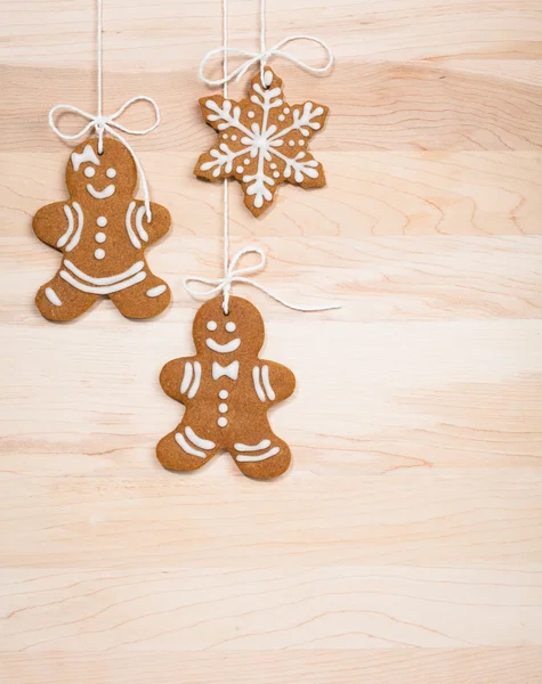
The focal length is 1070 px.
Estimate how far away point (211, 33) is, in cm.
55.5
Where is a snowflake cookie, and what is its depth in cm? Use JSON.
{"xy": [261, 141], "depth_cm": 54.5}
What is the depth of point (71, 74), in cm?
55.3
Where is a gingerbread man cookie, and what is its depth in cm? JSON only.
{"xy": [227, 395], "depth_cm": 53.3}
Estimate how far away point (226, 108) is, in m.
0.54
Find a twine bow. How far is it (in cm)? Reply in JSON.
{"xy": [241, 278], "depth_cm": 54.3}
